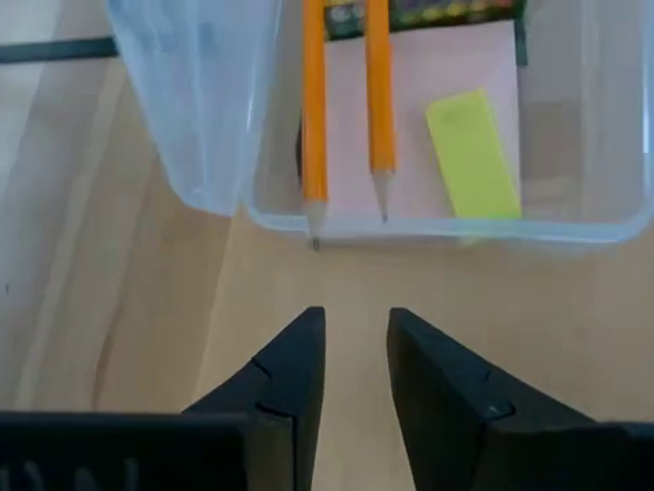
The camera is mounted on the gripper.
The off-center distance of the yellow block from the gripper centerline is 4.4cm to the right.
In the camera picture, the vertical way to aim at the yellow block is up.
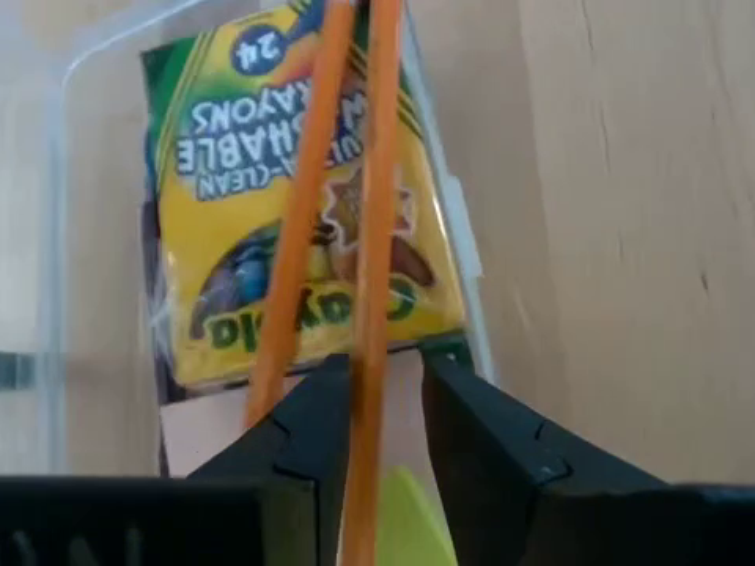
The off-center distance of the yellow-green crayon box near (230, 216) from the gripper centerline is 3.5cm to the left.
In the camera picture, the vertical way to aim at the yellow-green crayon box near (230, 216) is up.
